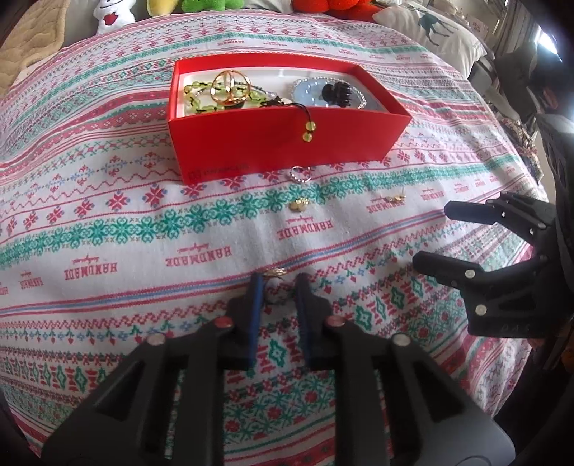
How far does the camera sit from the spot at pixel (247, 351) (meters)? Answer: About 0.069 m from the camera.
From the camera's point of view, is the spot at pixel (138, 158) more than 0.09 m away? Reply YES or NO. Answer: YES
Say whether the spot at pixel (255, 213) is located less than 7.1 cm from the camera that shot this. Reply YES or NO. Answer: NO
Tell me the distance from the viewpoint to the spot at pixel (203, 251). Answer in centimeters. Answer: Somewhere near 12.4 cm.
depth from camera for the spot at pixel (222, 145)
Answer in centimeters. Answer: Somewhere near 12.4 cm.
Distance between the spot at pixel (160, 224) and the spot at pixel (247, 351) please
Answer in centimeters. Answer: Around 9.5 cm.
